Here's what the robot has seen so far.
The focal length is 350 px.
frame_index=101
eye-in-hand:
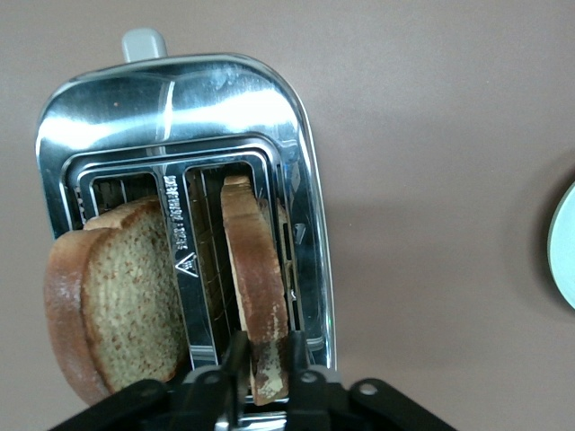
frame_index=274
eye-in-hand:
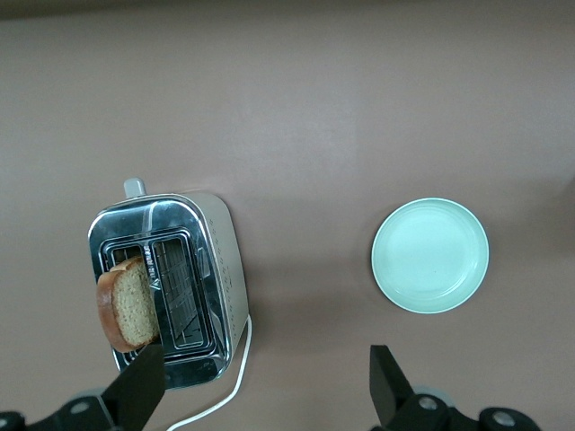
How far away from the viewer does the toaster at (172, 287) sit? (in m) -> 0.451 metres
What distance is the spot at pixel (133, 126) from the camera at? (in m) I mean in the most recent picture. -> 0.593 metres
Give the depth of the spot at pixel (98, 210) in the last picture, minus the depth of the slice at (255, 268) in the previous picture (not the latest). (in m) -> 0.466 metres
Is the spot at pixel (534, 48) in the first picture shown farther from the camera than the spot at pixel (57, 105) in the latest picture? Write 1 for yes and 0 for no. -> 0
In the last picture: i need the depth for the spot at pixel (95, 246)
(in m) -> 0.428 metres
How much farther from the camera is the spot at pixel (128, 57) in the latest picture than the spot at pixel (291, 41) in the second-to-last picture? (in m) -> 0.249 metres
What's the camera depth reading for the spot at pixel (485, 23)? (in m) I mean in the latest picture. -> 0.569 metres
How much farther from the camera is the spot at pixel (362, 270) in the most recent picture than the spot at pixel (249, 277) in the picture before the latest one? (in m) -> 0.470 metres
